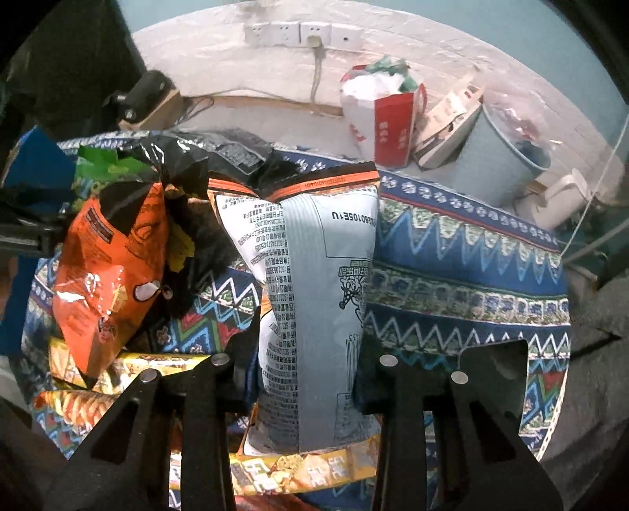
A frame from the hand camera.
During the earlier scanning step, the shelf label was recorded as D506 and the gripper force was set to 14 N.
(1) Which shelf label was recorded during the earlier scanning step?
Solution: The recorded shelf label was D506.
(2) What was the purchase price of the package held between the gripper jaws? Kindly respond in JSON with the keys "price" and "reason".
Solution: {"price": null, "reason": "The purchase price cannot be determined from the photo."}
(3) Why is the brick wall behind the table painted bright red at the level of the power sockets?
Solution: The brick wall around the power sockets is white, not bright red.
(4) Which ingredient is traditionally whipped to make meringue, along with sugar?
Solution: Egg whites
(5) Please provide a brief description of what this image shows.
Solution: A black two-jaw gripper is positioned around a snack-style package with printed text, above a table with a patterned blue cloth, other packets, and a white brick wall behind it.
(6) please estimate depth for the patterned blue cloth located at (471, 275)
Solution: 16.0 cm
